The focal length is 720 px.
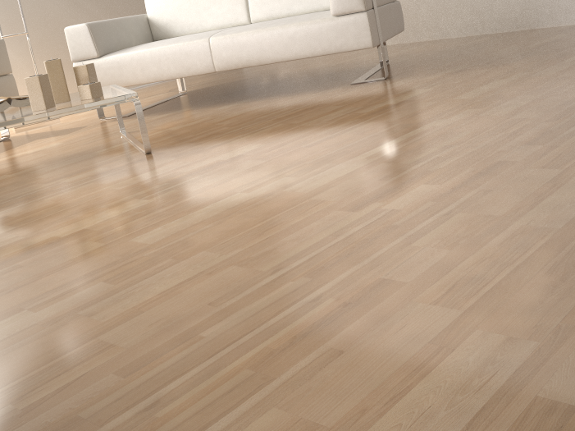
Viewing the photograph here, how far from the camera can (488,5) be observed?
4.85 metres

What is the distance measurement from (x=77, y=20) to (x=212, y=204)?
4.22 meters

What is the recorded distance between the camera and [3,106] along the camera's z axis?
3.14 meters

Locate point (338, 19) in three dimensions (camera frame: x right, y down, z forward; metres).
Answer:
(0.25, -0.98, 3.51)

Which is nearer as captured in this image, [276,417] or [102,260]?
[276,417]

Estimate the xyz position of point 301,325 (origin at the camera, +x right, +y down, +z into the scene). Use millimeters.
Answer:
(23, 169, 1169)

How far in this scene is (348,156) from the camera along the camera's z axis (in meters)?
2.19

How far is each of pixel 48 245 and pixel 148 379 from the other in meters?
0.91

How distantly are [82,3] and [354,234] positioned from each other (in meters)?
4.83

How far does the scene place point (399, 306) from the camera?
116 cm

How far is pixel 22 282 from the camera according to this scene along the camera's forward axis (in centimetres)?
166

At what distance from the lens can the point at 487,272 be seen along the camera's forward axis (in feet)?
3.96

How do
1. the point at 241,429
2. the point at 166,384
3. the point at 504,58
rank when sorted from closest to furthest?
the point at 241,429, the point at 166,384, the point at 504,58

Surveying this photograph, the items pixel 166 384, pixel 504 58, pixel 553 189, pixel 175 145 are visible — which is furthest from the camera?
pixel 504 58

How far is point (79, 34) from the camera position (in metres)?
4.02

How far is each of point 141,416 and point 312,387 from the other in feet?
0.75

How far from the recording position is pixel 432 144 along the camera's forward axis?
6.95ft

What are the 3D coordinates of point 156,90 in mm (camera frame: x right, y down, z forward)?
(-1016, -961, 5541)

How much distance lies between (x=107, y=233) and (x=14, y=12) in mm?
4040

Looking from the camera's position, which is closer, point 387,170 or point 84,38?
point 387,170

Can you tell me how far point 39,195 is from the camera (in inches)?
100.0

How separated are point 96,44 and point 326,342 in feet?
11.0
